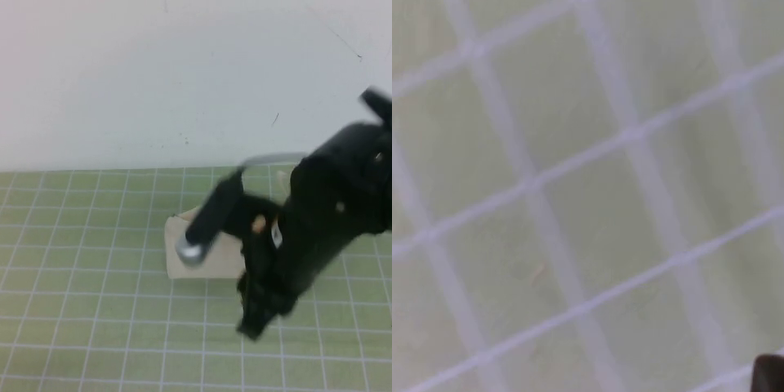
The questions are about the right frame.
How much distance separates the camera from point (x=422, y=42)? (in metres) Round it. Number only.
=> 0.23
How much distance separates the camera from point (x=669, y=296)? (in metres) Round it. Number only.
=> 0.24
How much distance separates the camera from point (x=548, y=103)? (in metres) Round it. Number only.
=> 0.24
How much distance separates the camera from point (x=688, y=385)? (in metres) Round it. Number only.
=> 0.25
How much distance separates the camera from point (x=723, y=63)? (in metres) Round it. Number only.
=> 0.24
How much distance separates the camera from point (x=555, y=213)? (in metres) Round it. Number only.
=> 0.24
